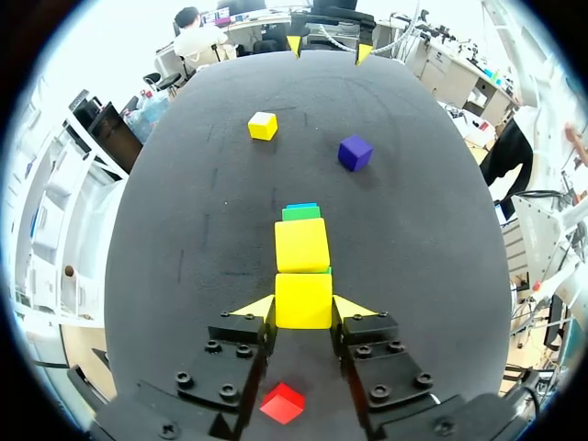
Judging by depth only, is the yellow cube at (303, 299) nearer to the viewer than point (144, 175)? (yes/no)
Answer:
Yes
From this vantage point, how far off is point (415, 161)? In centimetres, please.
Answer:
25.0
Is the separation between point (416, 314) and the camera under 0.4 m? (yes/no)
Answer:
Yes
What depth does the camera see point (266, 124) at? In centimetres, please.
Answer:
23.7
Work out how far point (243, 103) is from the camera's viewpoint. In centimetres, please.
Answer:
30.6
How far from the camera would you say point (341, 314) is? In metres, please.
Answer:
0.084
